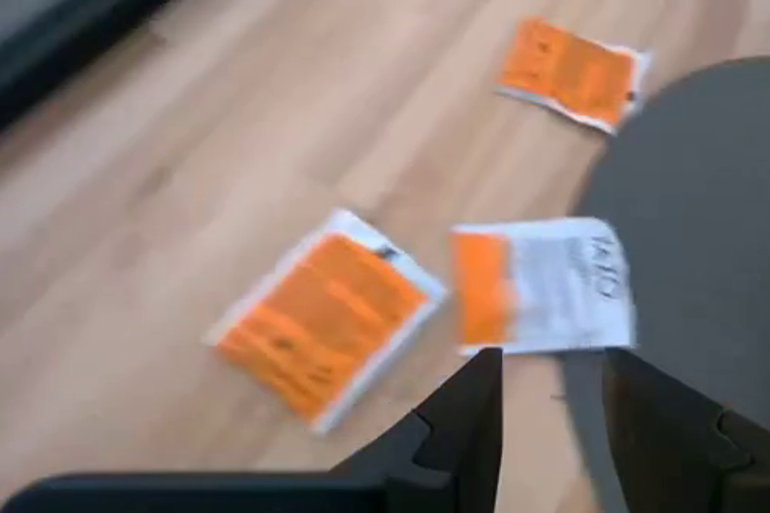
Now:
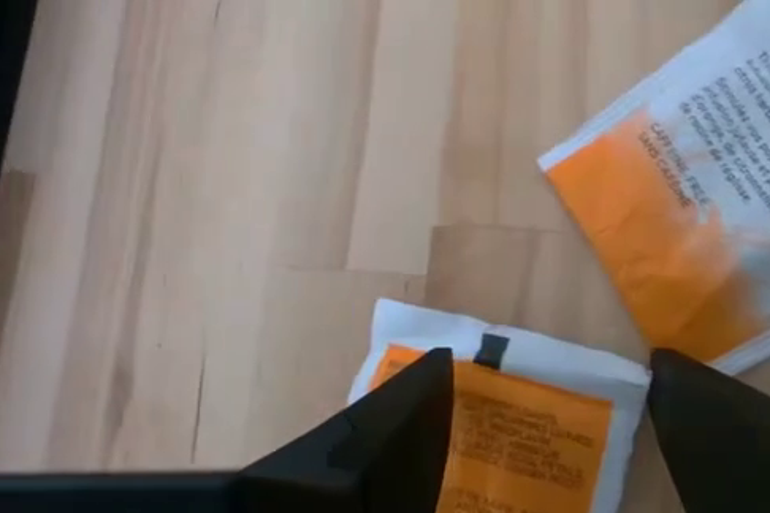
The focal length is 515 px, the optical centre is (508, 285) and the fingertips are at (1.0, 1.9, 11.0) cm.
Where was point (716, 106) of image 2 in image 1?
[535, 248]
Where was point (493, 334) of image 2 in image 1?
[392, 249]
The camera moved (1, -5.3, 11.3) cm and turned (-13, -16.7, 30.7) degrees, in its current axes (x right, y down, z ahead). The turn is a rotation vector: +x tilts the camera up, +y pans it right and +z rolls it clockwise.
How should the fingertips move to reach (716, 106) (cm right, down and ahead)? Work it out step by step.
In image 1: (535, 248)
Lens distortion: small
With the camera's turn undone = (535, 248) rotated by (13, 16.7, -30.7) degrees = (632, 74)
Shift in x = 632 - 716 = -84 px
Pixels from centre = 632 - 508 = 124 px
Depth = (focal length * move right - pixels from centre * move ahead) / shift = (515 * 1 - 124 * 11.3) / (-84) = (515 - 1401.2) / (-84) = -886.2 / (-84) = 10.6 cm
Right of the camera = (x - centre x) * depth / focal length = (716 - 508) * 10.6 / 515 = 4.3 cm
Down from the camera = (y - centre y) * depth / focal length = (106 - 285) * 10.6 / 515 = -3.7 cm
Offset = (right, down, depth) - fingertips = (4.3, -3.7, 10.6) - (1.0, 1.9, 11.0) = (3.3, -5.6, -0.4) cm
Is that point where the fingertips would close? no
